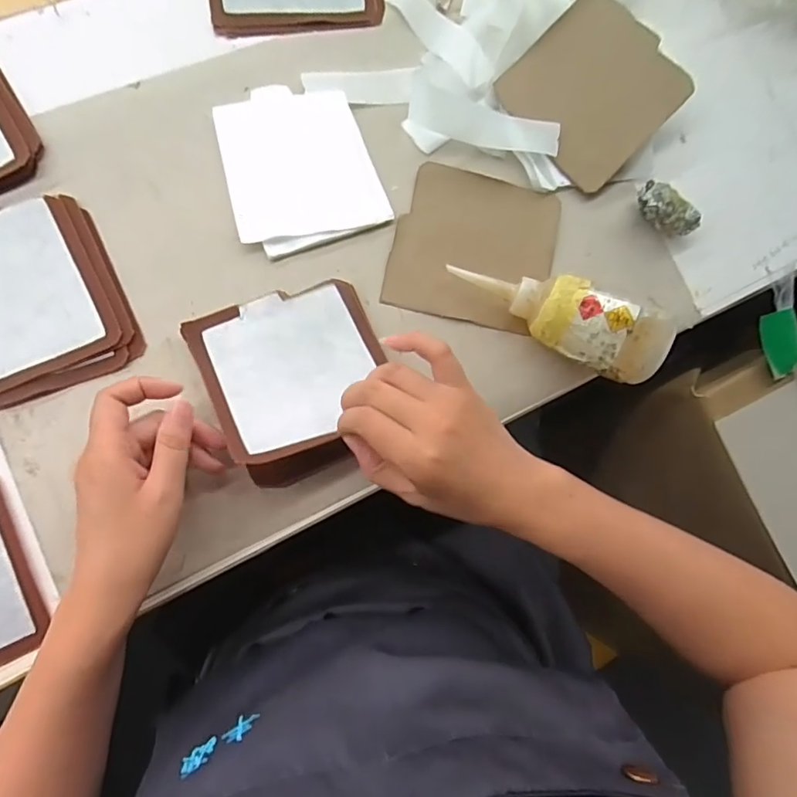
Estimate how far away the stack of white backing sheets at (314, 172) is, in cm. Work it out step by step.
Opposite edges: (266, 87), (319, 245)
Actual size ≈ 13.3 cm
Size in the image = √((319 - 266)² + (245 - 87)²) = 167 px
Focal length ≈ 510 px
Distance = focal length × actual size / size in the image = 510 × 13.3 / 167 = 40.6 cm
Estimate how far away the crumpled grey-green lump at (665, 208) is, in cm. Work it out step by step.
Opposite edges: (641, 187), (691, 232)
Actual size ≈ 5.8 cm
Size in the image = √((691 - 641)² + (232 - 187)²) = 67 px
Distance = focal length × actual size / size in the image = 510 × 5.8 / 67 = 44.1 cm
